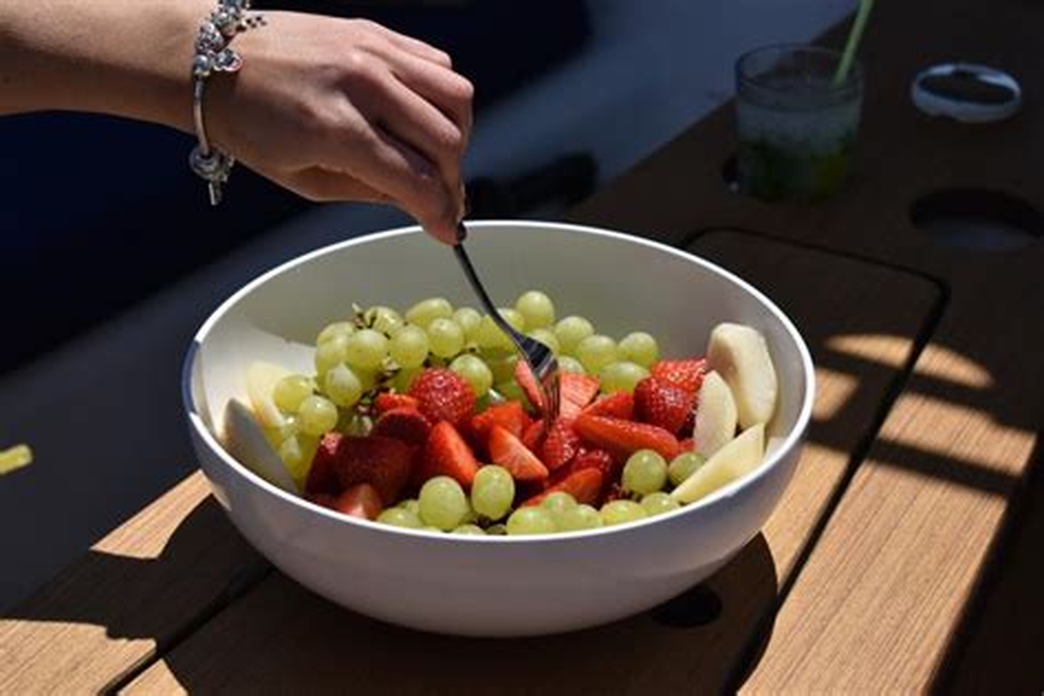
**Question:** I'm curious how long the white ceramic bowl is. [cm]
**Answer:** 26.3 cm

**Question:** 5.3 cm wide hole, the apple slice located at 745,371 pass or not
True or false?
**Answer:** true

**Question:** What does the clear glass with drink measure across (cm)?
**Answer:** 7.5 cm

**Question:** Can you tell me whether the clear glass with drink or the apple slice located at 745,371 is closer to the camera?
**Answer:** the apple slice

